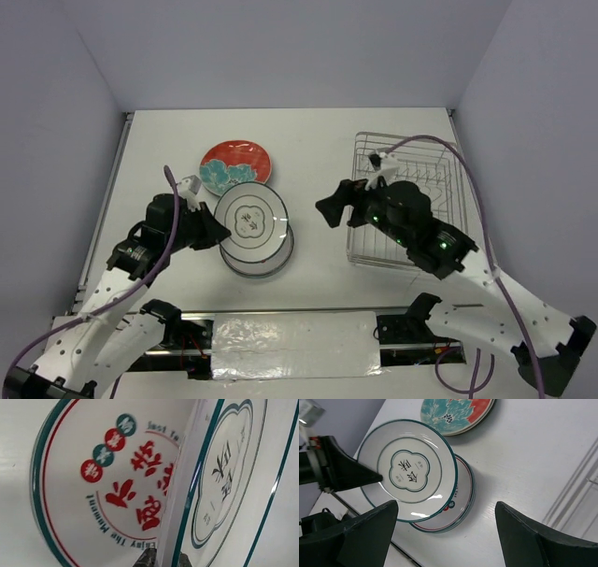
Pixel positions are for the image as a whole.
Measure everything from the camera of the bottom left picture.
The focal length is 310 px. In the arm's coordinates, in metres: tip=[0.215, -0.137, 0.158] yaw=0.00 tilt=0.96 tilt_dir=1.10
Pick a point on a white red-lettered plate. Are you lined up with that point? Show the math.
White red-lettered plate: at (107, 488)
Going straight down, the gripper lands at: (82, 533)
Error right in the image ~ 0.022 m
Error up in the image ~ 0.039 m
Image right, in the arm's axes = (cos(yaw), sin(yaw)) = (cos(0.00), sin(0.00)) = (1.000, 0.000)
Image up, in the arm's axes = (-sin(yaw), cos(yaw)) = (0.000, 1.000)
Move = error right * image right + error up * image up = 0.022 * (1.000, 0.000) + 0.039 * (0.000, 1.000) = (0.022, 0.039) m
New position = tip + move = (0.215, -0.137) + (0.022, 0.039) = (0.237, -0.098) m
Length of the move = sqrt(0.022**2 + 0.039**2) = 0.045 m
Lined up (within 0.02 m)? 0.045 >= 0.02, so no
